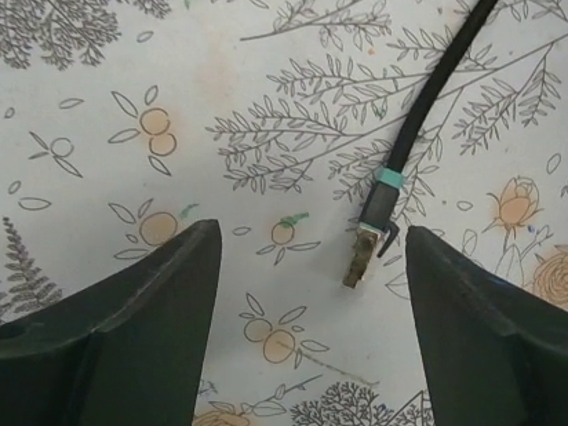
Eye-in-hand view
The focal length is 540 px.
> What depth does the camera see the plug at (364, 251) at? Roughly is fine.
0.19 metres
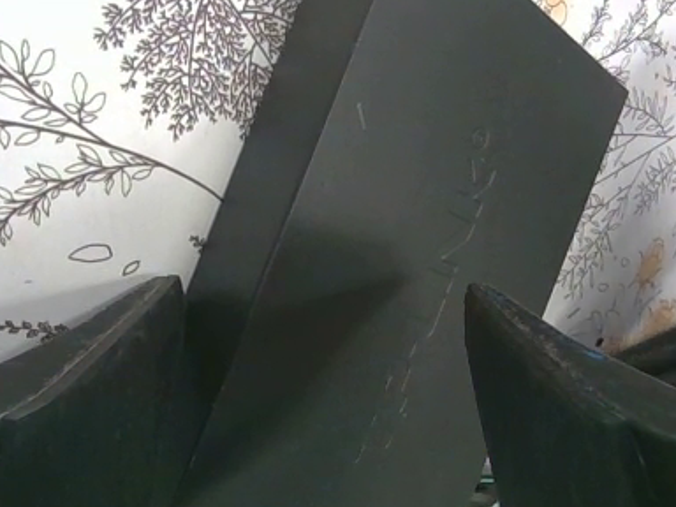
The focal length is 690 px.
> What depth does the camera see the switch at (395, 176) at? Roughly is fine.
0.15 metres
